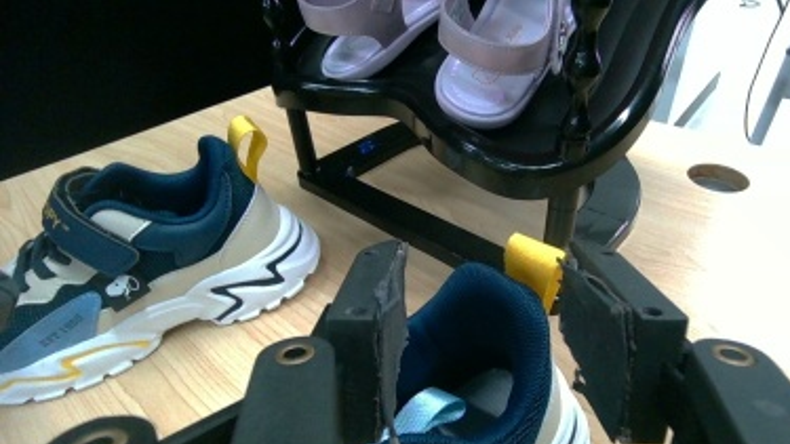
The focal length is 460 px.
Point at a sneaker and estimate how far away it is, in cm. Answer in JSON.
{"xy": [163, 251], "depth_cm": 24.6}
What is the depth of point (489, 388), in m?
0.193
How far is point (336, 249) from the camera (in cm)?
34.7
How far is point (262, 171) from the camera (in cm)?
44.2
